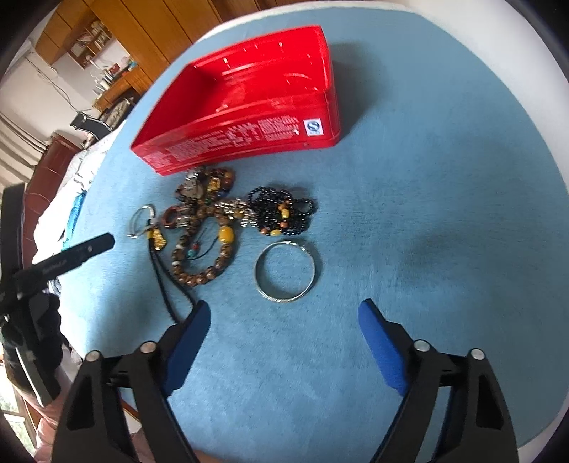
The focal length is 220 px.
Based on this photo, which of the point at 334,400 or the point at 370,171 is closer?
the point at 334,400

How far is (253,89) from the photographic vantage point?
27.4cm

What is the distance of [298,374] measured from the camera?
13.6 centimetres

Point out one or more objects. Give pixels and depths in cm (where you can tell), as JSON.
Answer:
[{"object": "brown bead bracelet", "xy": [202, 256]}, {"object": "open red tin box", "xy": [248, 106], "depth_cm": 15.3}]

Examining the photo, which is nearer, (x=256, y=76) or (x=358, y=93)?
(x=358, y=93)

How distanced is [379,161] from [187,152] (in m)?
0.199

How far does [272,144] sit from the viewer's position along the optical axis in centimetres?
19.9

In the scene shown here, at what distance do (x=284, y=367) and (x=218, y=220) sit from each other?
0.137 meters

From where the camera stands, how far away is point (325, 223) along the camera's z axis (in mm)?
172

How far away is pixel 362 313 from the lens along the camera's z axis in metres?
0.103

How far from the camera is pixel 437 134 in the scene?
169 millimetres

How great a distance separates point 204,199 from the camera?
210mm

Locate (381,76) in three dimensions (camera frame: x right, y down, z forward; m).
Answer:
(0.134, -0.225, 0.218)

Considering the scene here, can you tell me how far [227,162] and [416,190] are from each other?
19.5 centimetres

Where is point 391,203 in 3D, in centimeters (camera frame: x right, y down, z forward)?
(8.7, -3.0, 16.2)

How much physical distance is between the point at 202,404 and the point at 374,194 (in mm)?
235

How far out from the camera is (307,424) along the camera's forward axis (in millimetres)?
119

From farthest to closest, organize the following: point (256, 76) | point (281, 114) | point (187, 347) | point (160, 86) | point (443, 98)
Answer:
1. point (160, 86)
2. point (256, 76)
3. point (443, 98)
4. point (281, 114)
5. point (187, 347)
